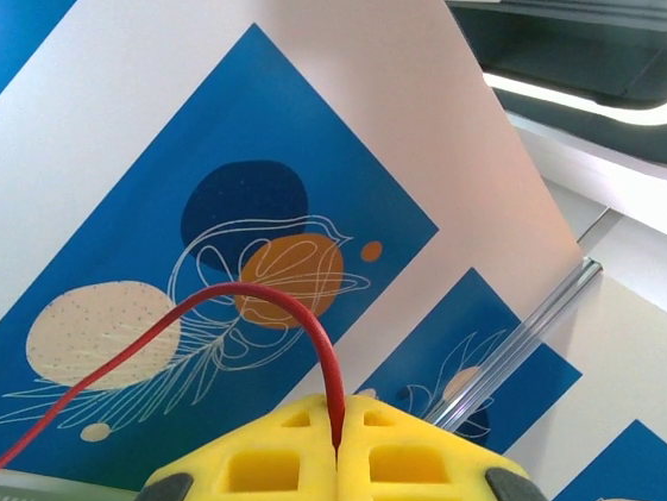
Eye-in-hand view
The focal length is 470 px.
**Question:** Please tell me the depth of the surface at (144,102) as seen from the camera. Reply in plain English.
**Answer:** Relative to the camera, the surface at (144,102) sits at a depth of 46 centimeters.

**Question:** The blue wall panels near (206,125): less than 30 centimeters from camera? (yes/no)
**Answer:** No.

**Question:** What distance separates the surface at (425,281) from the camera? Reply in plain English.
**Answer:** The camera is separated from the surface at (425,281) by 78 centimeters.

